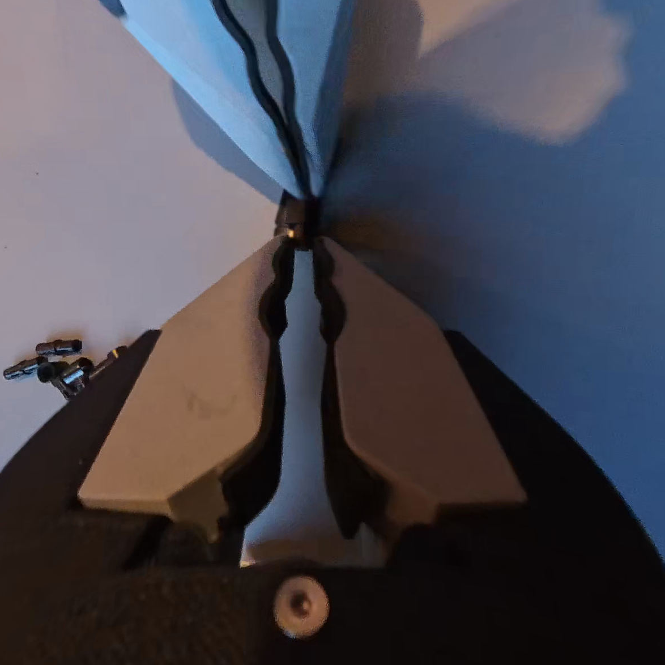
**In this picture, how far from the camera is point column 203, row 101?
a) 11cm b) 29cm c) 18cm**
a

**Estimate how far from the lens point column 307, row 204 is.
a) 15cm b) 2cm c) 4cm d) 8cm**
a

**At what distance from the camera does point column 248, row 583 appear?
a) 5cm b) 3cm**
a

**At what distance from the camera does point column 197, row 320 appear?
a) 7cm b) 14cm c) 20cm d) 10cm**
d

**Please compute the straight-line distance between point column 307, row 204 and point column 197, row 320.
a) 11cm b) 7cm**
b

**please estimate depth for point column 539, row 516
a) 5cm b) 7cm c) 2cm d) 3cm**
b

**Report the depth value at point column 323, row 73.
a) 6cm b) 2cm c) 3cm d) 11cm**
d

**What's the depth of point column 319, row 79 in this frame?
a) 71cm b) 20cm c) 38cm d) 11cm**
d

